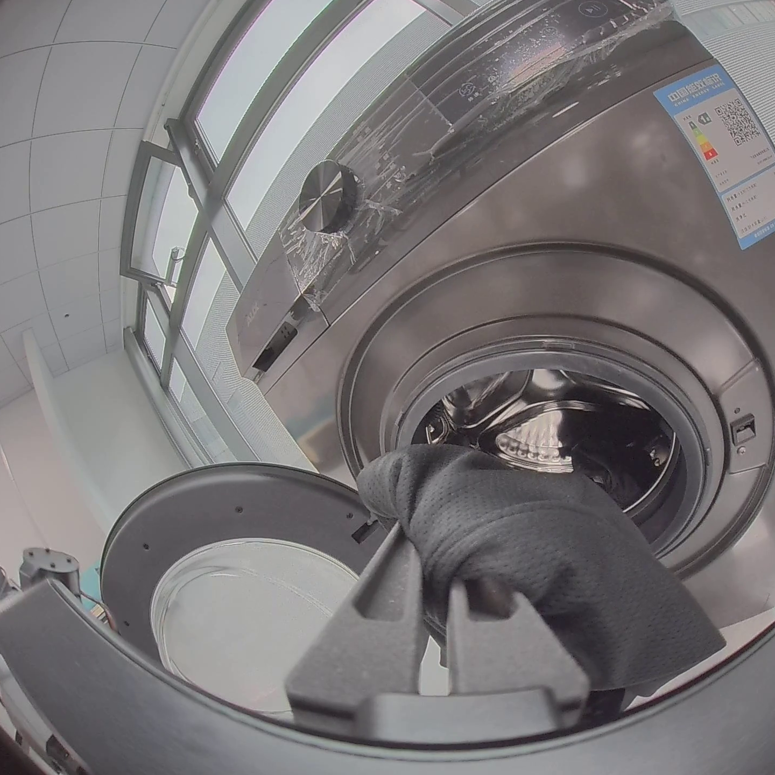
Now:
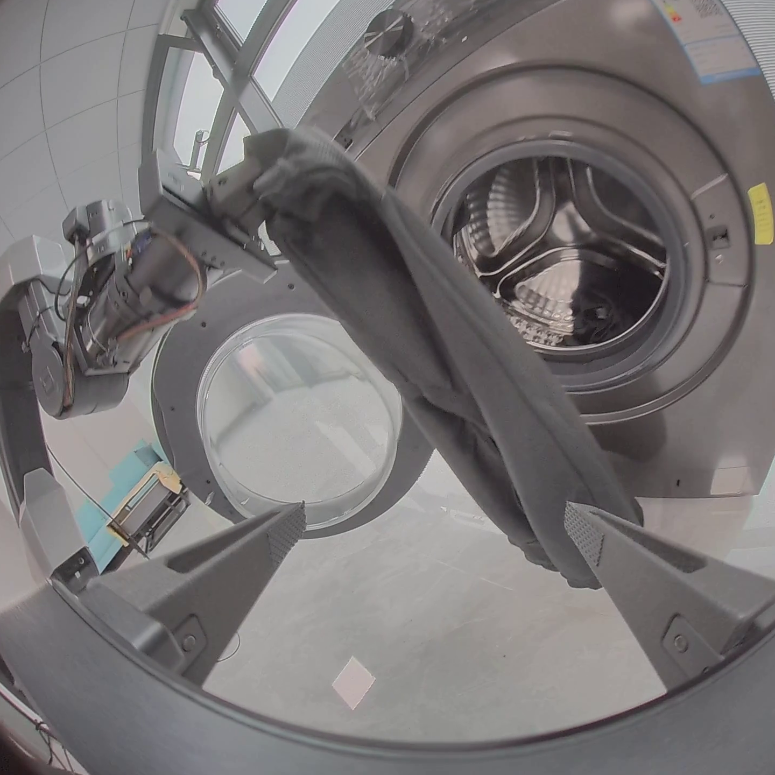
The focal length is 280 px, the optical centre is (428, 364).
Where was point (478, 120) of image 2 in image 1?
[446, 321]
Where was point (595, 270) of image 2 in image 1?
[580, 418]
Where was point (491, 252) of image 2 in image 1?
[467, 406]
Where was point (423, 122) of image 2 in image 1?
[378, 322]
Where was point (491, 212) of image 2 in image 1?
hidden
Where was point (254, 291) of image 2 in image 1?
[198, 516]
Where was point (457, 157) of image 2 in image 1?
[422, 364]
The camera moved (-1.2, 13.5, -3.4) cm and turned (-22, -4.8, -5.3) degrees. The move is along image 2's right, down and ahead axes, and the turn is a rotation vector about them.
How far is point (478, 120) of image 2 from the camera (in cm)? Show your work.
Same point in image 1: (446, 321)
Lens distortion: too large to triangulate
Estimated depth ≈ 22.3 cm
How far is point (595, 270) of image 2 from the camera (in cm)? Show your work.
Same point in image 1: (580, 418)
Lens distortion: too large to triangulate
Estimated depth ≈ 50.3 cm
